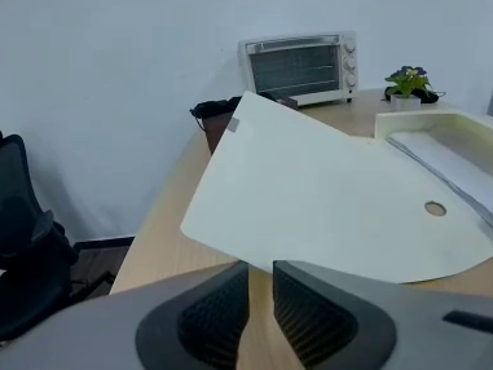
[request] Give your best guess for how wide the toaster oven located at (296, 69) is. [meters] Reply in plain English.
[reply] The toaster oven located at (296, 69) has a width of 0.232 meters.
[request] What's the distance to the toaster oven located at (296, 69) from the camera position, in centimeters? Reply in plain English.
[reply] The toaster oven located at (296, 69) is at a depth of 63.7 centimeters.
